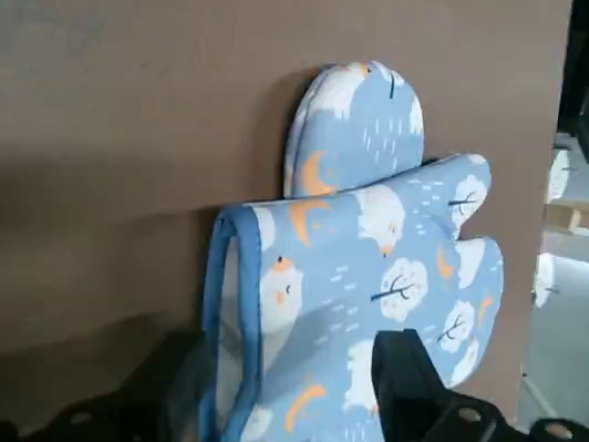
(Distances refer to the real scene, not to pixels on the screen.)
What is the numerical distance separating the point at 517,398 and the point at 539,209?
0.229 m

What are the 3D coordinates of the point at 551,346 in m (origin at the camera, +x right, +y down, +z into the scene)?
(1.822, 0.888, 2.927)

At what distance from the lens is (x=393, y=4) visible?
0.834 ft

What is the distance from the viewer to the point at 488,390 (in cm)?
44.1

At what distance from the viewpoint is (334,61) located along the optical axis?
0.765ft

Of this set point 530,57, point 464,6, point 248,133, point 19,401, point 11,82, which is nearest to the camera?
point 11,82

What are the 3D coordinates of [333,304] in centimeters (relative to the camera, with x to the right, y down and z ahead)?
(1.9, 3.9, 20.4)

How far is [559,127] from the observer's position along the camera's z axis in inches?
34.61

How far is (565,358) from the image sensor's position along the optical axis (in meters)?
3.175

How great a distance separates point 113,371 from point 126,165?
8.8 centimetres

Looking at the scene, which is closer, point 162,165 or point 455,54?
point 162,165

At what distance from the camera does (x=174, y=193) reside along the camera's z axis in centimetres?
19.0

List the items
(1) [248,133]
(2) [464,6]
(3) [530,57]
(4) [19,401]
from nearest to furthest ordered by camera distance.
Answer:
(4) [19,401] → (1) [248,133] → (2) [464,6] → (3) [530,57]

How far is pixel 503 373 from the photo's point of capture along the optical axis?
0.457 meters

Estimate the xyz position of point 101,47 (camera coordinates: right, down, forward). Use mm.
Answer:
(-72, -65, 162)

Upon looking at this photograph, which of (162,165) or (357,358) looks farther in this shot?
(357,358)

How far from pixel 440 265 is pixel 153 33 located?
0.675ft

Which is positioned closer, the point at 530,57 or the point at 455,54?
the point at 455,54

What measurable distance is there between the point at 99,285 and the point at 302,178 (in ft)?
0.328

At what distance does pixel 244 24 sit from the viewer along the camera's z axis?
0.196 meters

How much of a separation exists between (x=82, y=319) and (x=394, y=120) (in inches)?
7.27

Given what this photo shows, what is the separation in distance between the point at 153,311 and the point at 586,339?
4223 millimetres

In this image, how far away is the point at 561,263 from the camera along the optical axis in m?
2.816
